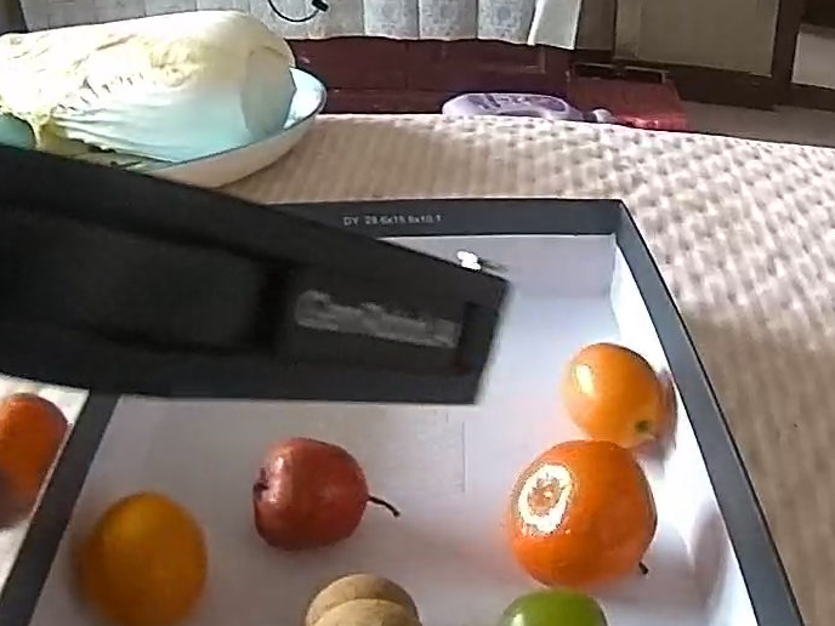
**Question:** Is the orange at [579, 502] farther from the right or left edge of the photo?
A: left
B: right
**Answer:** A

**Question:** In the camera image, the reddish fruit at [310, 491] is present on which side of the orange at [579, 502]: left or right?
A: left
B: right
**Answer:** A

